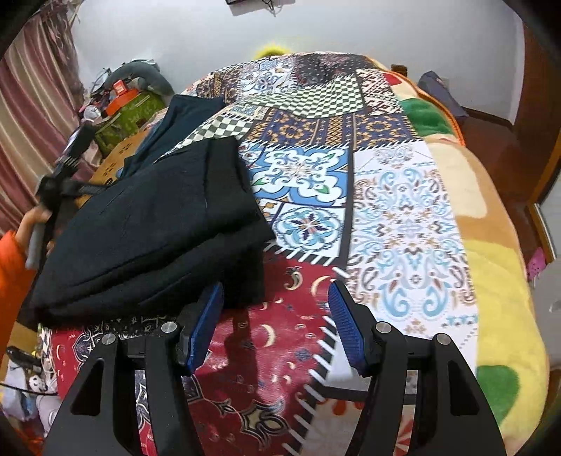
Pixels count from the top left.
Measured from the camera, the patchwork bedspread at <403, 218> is 17 centimetres away.
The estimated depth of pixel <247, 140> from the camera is 34 centimetres.
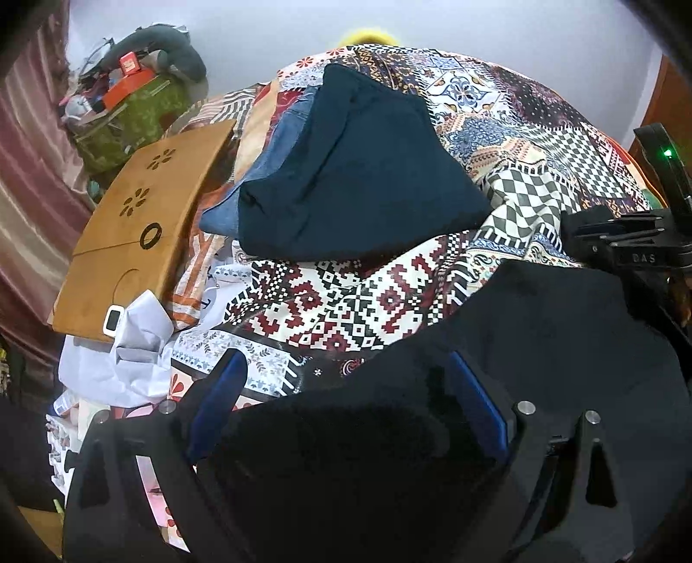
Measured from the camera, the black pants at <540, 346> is 11 centimetres away.
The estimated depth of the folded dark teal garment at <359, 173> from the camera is 28 centimetres.
